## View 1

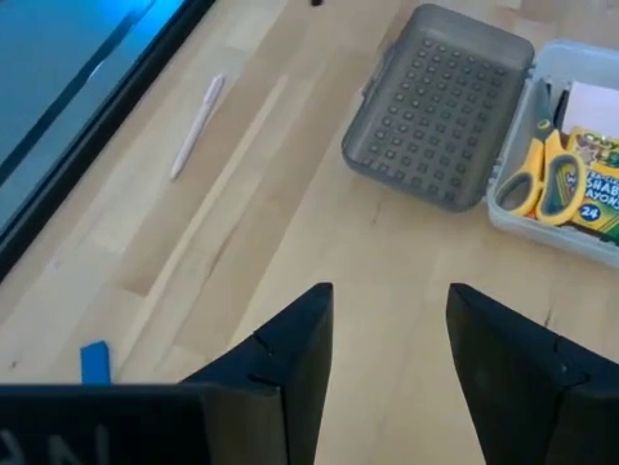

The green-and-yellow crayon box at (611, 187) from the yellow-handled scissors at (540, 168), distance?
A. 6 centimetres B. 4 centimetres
A.
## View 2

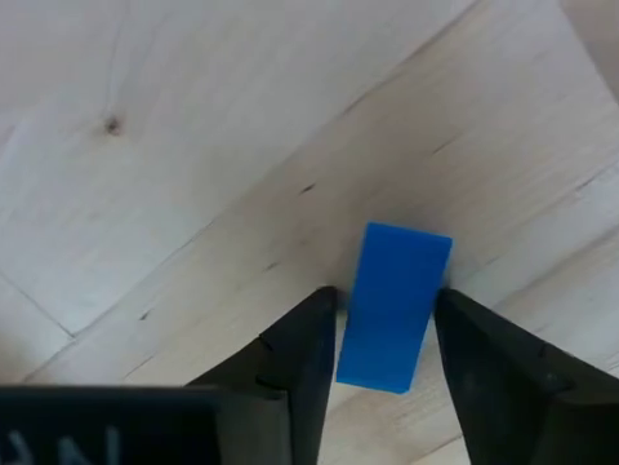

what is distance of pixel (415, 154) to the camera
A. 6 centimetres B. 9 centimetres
B.
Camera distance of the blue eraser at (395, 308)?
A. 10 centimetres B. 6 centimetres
A.
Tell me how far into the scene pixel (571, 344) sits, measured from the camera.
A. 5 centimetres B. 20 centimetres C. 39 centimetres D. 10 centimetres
D.
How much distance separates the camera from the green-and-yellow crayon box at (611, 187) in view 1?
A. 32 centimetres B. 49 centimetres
A.
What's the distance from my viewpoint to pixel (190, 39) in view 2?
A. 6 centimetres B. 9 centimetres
B.
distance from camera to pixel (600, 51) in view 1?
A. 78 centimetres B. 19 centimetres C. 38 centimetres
C.
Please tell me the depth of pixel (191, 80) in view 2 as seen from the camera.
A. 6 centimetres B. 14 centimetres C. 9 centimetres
C.
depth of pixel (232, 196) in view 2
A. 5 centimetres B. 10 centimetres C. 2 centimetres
B.
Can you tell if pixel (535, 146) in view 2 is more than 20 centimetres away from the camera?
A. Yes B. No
B.
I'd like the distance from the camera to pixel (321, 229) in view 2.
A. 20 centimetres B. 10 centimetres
B.
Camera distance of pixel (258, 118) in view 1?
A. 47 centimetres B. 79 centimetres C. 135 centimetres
A.
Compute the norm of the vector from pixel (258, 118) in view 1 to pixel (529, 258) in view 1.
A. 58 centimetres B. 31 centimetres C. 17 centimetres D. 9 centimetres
B.
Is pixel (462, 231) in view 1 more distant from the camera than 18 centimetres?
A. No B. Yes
B.
